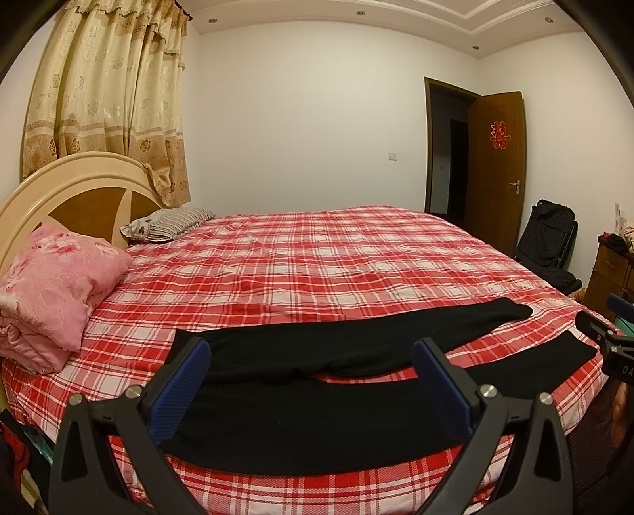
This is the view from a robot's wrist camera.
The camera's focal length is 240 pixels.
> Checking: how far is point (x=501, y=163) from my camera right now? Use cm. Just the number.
186.5
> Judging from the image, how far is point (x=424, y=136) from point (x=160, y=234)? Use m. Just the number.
2.652
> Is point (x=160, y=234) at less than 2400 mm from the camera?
yes
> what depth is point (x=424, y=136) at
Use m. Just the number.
2.161
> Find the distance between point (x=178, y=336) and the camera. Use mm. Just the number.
428
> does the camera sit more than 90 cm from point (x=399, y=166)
yes
